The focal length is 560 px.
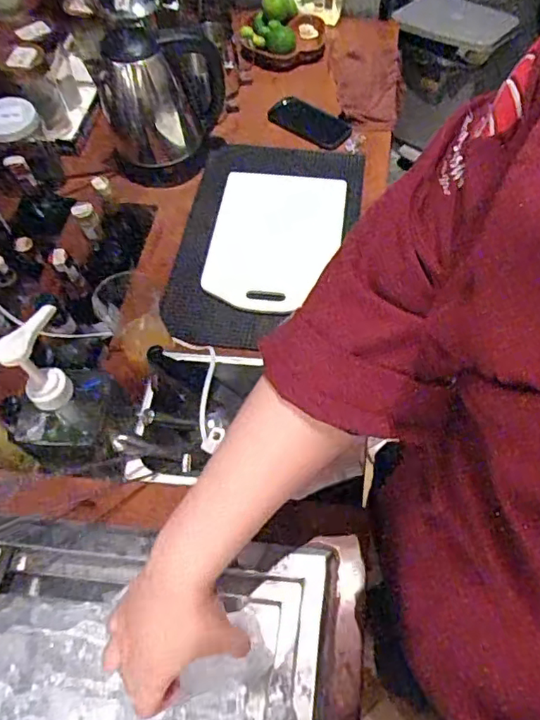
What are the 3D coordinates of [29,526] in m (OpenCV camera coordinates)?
(-0.236, 0.164, 0.590)

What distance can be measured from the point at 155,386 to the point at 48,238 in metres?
0.473

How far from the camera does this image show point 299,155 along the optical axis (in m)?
1.051

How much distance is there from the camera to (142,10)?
98.8cm

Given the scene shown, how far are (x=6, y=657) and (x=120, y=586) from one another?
10.8cm

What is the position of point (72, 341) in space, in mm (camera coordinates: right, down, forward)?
(-290, -30, 859)

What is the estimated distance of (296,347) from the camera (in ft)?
1.234

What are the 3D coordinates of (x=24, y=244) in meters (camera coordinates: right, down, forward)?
(-0.408, -0.196, 0.969)

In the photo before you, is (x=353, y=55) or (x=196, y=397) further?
(x=353, y=55)

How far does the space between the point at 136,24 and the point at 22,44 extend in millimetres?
207

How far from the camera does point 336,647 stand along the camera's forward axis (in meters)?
0.524

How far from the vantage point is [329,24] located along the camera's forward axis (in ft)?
4.153

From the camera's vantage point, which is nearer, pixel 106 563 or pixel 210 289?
pixel 106 563

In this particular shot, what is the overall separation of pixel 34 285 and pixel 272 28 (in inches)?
30.15

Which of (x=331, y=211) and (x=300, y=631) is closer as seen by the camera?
(x=300, y=631)

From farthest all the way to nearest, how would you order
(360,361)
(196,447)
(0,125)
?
(0,125)
(196,447)
(360,361)

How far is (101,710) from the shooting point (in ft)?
1.632

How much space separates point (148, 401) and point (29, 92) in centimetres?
69.9

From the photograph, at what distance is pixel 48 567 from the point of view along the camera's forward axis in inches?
23.18

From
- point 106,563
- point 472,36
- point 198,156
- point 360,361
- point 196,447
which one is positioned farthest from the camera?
point 472,36

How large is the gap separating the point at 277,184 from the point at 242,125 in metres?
0.185

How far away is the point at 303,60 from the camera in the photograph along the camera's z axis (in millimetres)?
1209

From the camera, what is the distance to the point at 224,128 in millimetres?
1097
